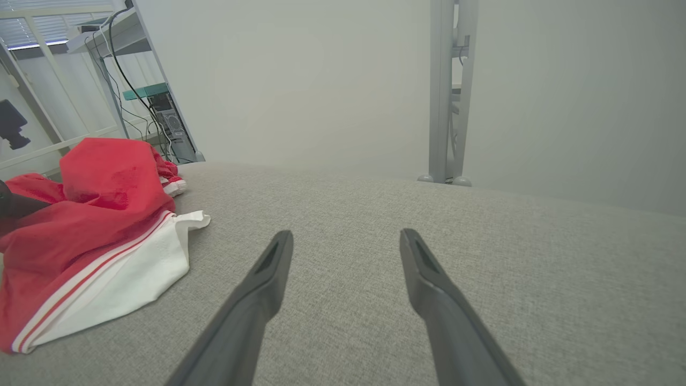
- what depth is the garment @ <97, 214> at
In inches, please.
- 9.0 inches or so.
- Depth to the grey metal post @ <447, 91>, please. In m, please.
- Roughly 0.490 meters from the viewpoint.
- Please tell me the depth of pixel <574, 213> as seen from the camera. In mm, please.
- Estimated at 220 millimeters.
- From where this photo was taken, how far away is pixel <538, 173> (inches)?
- Approximately 18.3 inches.
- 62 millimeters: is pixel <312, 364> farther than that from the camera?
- yes
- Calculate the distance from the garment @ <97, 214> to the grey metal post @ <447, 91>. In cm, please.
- About 53.3 centimeters, straight-line.
